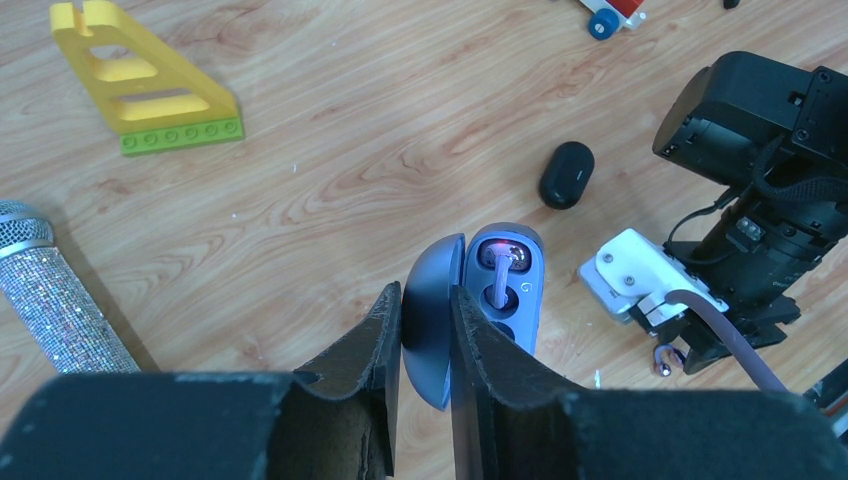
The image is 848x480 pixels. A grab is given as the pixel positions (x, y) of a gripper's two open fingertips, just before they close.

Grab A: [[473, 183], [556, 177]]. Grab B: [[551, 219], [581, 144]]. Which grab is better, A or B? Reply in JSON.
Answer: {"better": "B", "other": "finger_hits_object"}

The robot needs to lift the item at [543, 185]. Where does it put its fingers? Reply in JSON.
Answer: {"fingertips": [[533, 162], [589, 194]]}

